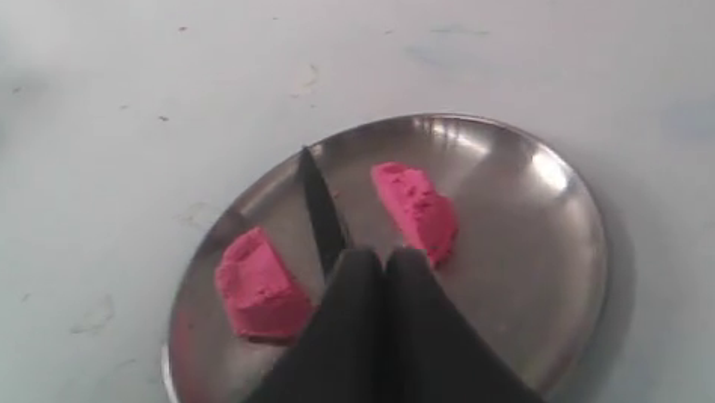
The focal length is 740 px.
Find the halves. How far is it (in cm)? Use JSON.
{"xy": [261, 287], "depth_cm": 43.2}
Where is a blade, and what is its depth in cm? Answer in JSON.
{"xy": [326, 216], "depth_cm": 47.0}
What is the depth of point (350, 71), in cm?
63.3
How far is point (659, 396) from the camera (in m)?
0.342
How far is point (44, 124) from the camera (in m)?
0.724
